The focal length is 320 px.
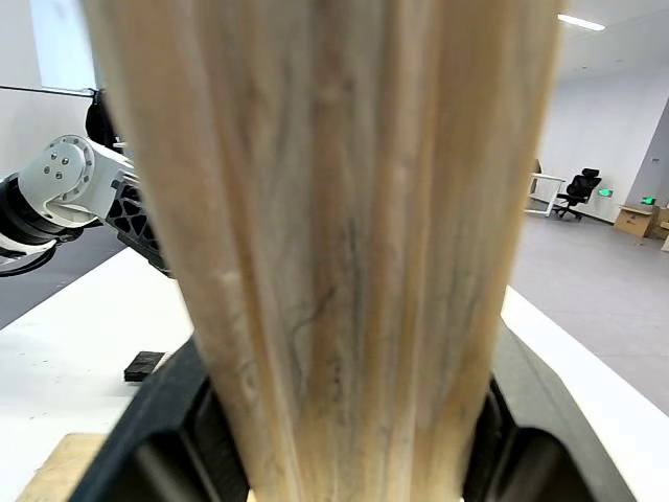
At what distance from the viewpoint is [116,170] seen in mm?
228

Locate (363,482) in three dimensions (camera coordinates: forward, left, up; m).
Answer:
(0.066, -0.004, -0.045)

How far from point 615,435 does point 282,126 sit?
1.349 ft

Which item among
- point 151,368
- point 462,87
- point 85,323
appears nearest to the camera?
point 462,87

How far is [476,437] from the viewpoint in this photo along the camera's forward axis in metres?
0.060

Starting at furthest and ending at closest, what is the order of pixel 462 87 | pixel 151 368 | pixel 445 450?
pixel 151 368 > pixel 445 450 > pixel 462 87

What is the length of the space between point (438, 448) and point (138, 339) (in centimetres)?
38.1

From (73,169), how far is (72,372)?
7.57 inches

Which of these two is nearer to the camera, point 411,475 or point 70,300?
point 411,475

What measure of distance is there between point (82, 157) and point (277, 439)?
0.265m

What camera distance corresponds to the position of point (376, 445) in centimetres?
6.2

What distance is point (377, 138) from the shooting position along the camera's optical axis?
0.134 feet

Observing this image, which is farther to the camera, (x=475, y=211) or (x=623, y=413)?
(x=623, y=413)

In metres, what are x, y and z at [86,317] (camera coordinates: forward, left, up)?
(0.372, 0.305, -0.059)

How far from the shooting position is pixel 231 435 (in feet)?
0.201

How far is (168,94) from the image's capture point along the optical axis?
1.49 inches

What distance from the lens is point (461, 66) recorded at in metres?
0.038

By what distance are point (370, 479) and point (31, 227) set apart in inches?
13.06

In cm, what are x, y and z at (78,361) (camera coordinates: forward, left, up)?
(31.0, 26.1, -9.2)

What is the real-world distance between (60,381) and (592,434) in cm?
38.7

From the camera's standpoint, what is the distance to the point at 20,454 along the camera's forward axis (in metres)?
0.221

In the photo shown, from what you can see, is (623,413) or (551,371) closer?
(551,371)

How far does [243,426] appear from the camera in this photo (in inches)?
2.37
